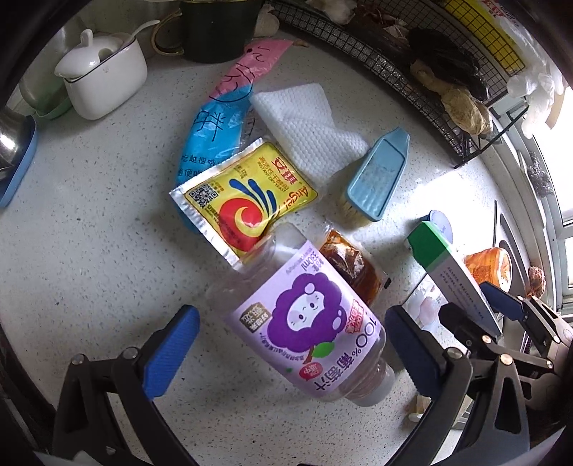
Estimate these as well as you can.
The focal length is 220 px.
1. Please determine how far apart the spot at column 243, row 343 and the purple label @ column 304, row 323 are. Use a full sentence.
Going straight from the spot at column 243, row 343 to the purple label @ column 304, row 323 covers 6.3 centimetres.
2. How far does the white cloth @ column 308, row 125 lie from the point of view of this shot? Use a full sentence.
The white cloth @ column 308, row 125 lies at roughly 15.9 centimetres from the camera.
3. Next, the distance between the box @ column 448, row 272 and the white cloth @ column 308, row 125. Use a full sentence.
Between the box @ column 448, row 272 and the white cloth @ column 308, row 125, the distance is 15.3 centimetres.
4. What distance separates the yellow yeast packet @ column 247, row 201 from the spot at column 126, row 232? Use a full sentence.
Taking depth into account, the yellow yeast packet @ column 247, row 201 and the spot at column 126, row 232 are 9.9 centimetres apart.
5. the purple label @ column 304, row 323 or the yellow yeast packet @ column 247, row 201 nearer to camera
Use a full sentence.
Weighing the purple label @ column 304, row 323 against the yellow yeast packet @ column 247, row 201 for camera distance, the nearer is the purple label.
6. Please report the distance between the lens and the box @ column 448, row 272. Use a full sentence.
In this image, the depth of the box @ column 448, row 272 is roughly 12.2 centimetres.
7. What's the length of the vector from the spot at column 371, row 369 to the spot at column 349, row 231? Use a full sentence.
Measured in 3D, the distance from the spot at column 371, row 369 to the spot at column 349, row 231 is 10.9 centimetres.
